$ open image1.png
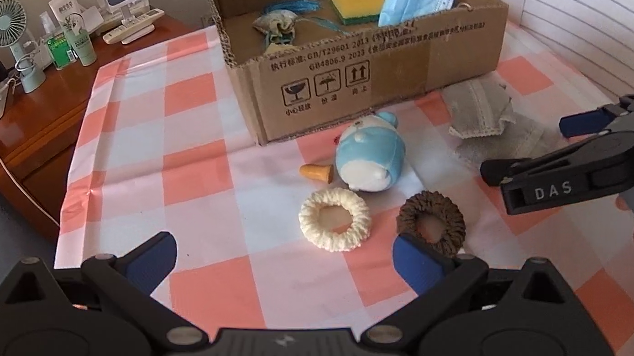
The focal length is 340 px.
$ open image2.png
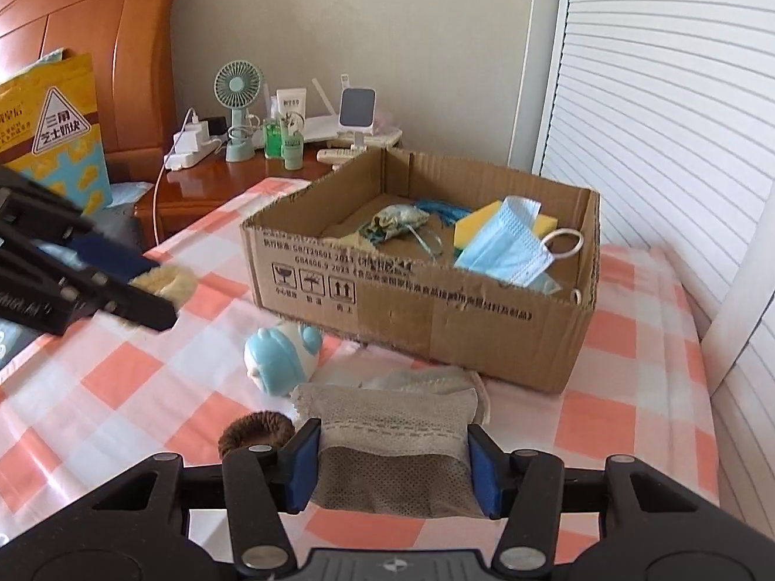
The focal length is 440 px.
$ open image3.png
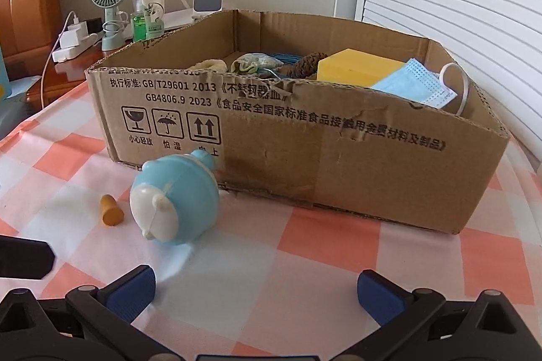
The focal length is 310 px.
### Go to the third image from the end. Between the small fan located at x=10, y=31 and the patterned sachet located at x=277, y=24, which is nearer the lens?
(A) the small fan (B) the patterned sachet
B

